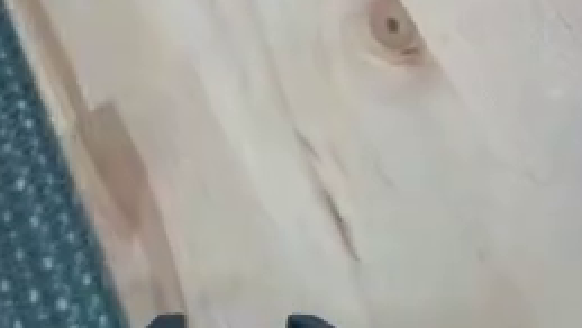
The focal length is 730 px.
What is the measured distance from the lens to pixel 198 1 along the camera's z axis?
16.9 cm

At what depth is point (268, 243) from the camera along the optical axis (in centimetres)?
15.1

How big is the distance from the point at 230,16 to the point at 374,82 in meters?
0.04

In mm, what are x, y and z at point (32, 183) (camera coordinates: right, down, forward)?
(-61, 4, 167)

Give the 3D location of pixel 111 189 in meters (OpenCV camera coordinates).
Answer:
(-0.041, 0.006, 0.162)

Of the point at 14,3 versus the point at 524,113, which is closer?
the point at 524,113

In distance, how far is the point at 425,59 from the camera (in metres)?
0.15

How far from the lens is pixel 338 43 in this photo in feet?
0.52

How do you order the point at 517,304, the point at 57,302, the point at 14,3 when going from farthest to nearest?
the point at 14,3 → the point at 57,302 → the point at 517,304

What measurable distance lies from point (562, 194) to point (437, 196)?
22 millimetres

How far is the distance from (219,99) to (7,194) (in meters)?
0.06

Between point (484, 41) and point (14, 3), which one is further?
point (14, 3)

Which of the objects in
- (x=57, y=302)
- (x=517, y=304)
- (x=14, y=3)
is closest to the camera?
(x=517, y=304)

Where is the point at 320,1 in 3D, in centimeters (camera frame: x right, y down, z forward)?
(0.5, -3.4, 16.1)

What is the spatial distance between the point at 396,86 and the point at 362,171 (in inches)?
0.73

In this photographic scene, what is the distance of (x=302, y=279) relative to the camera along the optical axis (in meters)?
0.15

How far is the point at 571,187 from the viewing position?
0.14 metres

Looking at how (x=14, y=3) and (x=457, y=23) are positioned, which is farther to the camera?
(x=14, y=3)

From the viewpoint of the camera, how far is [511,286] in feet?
0.45

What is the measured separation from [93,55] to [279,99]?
4.8 cm

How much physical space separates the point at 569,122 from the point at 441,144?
2.2cm

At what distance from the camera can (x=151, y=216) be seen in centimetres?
15.8

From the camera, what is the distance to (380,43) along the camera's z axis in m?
0.16
